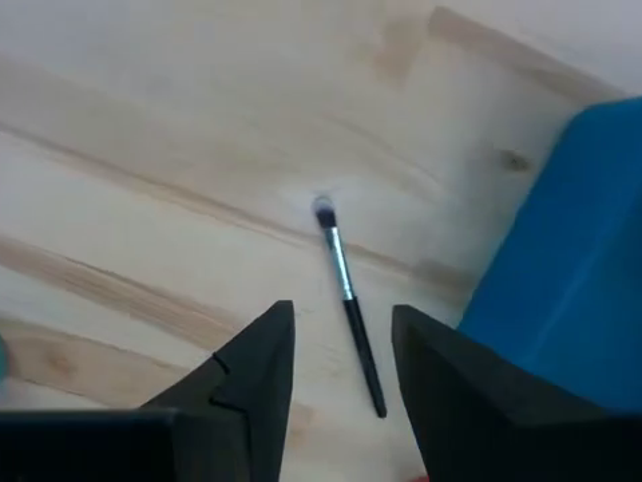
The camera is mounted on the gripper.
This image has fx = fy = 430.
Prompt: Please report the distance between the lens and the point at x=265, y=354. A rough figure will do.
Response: 8 centimetres

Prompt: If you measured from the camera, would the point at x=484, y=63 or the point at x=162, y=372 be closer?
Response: the point at x=484, y=63

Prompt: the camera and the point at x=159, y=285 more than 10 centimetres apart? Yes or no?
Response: yes

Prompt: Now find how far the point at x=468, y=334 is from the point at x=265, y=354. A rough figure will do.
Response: 18 centimetres

